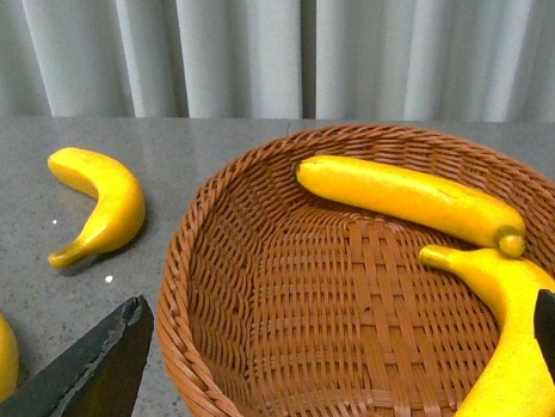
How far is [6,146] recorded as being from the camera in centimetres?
58.9

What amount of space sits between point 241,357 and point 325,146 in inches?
8.22

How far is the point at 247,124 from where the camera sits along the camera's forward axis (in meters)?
0.63

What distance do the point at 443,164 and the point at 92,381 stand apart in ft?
1.22

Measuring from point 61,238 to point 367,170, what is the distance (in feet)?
0.87

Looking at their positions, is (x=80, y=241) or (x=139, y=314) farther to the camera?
(x=80, y=241)

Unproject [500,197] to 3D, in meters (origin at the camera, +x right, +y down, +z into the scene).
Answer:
(0.173, -0.008, 0.363)

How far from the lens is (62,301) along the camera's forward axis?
343 mm

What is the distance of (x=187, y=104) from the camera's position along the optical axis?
0.68 m

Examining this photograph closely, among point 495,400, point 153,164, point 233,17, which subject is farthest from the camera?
point 233,17

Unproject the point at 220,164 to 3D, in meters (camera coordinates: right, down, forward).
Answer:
(-0.063, -0.049, 0.527)

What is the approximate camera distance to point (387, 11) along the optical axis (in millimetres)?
581

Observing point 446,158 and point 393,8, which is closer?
point 446,158

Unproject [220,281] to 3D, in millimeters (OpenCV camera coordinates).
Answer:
(-36, 46, 304)

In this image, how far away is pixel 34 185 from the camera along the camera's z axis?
497 millimetres

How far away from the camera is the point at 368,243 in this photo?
0.37 m

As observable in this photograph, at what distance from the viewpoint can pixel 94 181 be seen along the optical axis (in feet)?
1.41

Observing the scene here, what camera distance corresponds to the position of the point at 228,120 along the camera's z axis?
64.2cm

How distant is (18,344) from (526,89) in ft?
2.05

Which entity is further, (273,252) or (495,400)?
(273,252)

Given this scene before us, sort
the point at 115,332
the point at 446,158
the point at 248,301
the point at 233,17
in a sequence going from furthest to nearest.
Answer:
the point at 233,17, the point at 446,158, the point at 248,301, the point at 115,332

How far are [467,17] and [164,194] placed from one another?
0.43 meters

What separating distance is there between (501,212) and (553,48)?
0.39 metres
